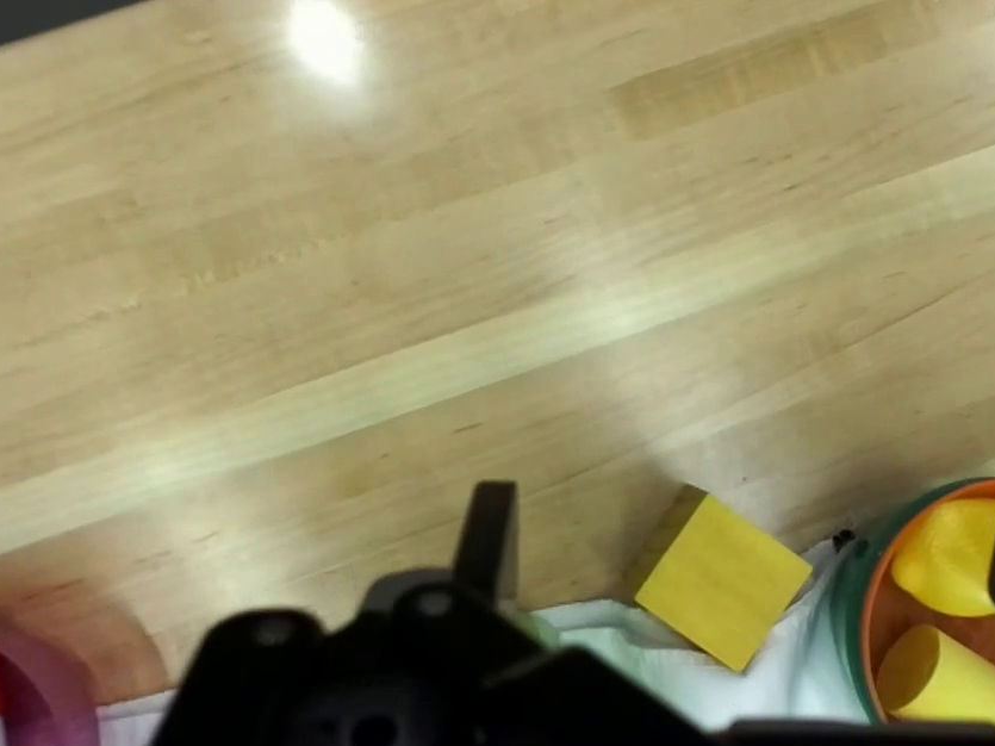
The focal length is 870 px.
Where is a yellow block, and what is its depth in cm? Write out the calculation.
Location: (726, 579)
Endpoints: (678, 633), (752, 524)
Size in the image = √((752 − 678)² + (633 − 524)²) = 132 px
Real size ≈ 5.1 cm
Depth = focal length × real size / size in the image = 870 × 5.1 / 132 = 33.6 cm
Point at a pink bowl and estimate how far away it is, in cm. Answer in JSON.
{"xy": [73, 728], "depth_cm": 34.8}
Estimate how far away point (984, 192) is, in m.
0.40
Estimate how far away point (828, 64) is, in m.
0.40
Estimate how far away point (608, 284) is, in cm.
39.1
